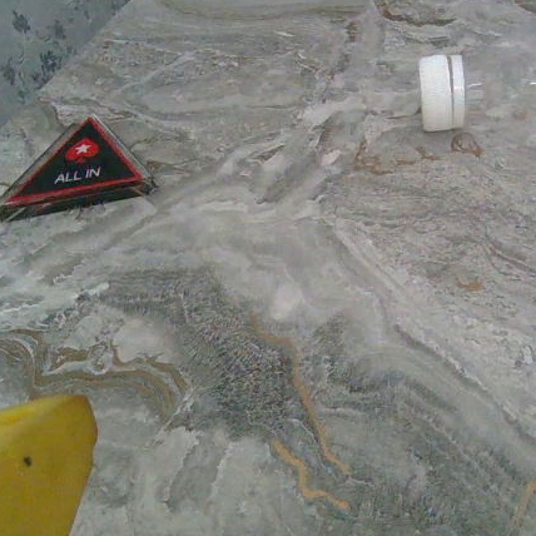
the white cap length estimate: 3.2 centimetres
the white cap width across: 1.8 centimetres
